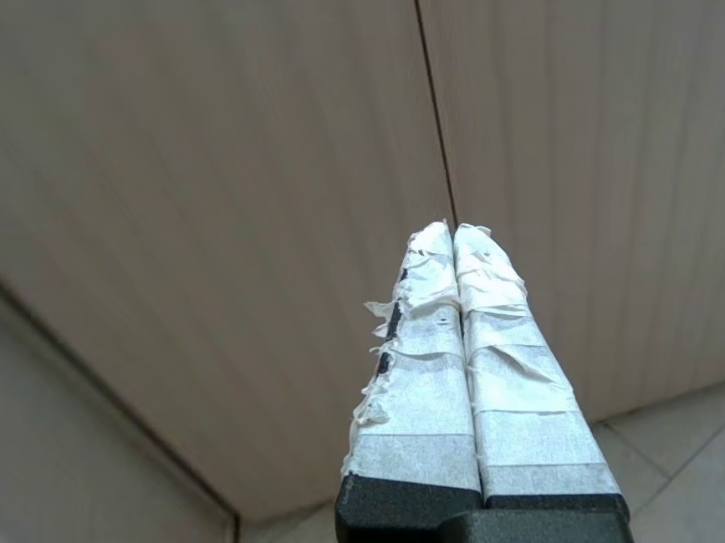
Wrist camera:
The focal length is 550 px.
Is pixel [323, 82] set back farther from the camera than pixel [122, 390]?
no

Would you say pixel [522, 87] or pixel [657, 291] is farther from the camera?
pixel [657, 291]

Depth-wise, which is further back, pixel [297, 177] or pixel [688, 459]?
pixel [688, 459]

the depth at pixel [283, 441] in m?
0.742 meters

